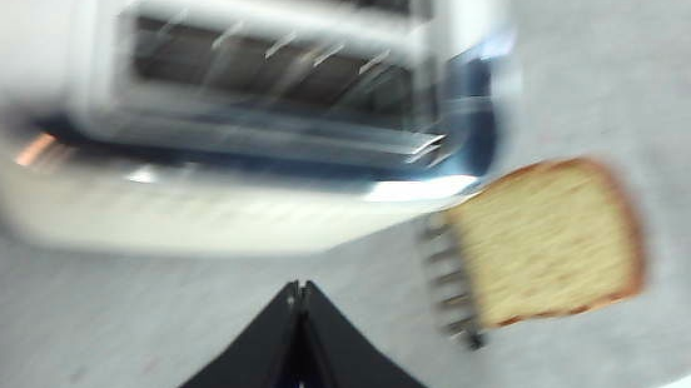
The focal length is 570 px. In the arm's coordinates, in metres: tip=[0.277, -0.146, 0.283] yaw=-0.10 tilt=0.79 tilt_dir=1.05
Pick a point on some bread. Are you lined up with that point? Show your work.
Bread: pixel (547, 240)
Spot straight below the gripper: (143, 358)
Error right in the image ~ 0.263 m
Error up in the image ~ 0.081 m
Image right, in the arm's axes = (cos(yaw), sin(yaw)) = (cos(-0.10), sin(-0.10)) = (0.995, -0.100)
Image up, in the arm's axes = (-sin(yaw), cos(yaw)) = (0.100, 0.995)
Move = error right * image right + error up * image up = 0.263 * (0.995, -0.100) + 0.081 * (0.100, 0.995) = (0.270, 0.054) m
Goal = tip + move = (0.277, -0.146) + (0.270, 0.054) = (0.547, -0.092) m
Length of the move = sqrt(0.270**2 + 0.054**2) = 0.275 m
Lined up (within 0.02 m)? 0.275 >= 0.02, so no
